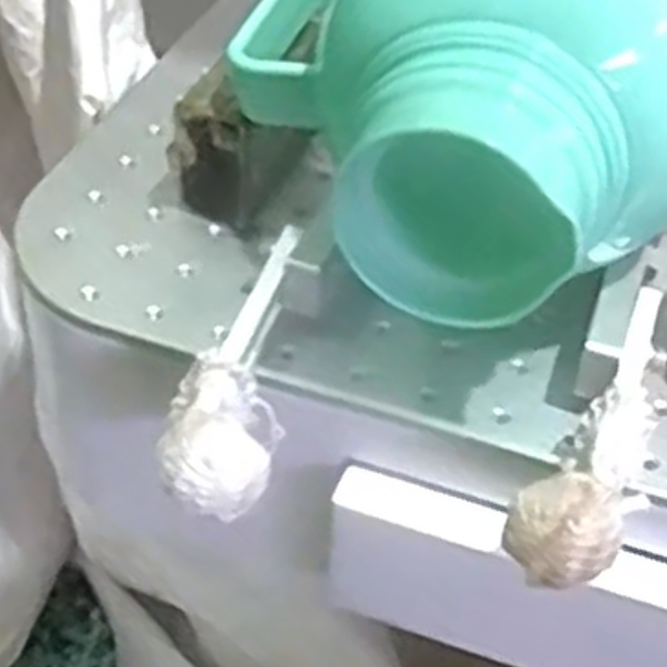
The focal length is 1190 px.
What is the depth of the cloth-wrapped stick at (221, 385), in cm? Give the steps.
Edge pixels: (290, 225), (198, 513)
Actual size: about 9.7 cm
Apparent size = sqrt((290 - 198)^2 + (513 - 225)^2) = 302 px
Depth = focal length * actual size / apparent size = 1190 * 9.7 / 302 = 38.2 cm
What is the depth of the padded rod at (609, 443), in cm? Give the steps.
Edge pixels: (661, 294), (506, 555)
Actual size: about 9.4 cm
Apparent size = sqrt((661 - 506)^2 + (555 - 294)^2) = 304 px
Depth = focal length * actual size / apparent size = 1190 * 9.4 / 304 = 36.8 cm
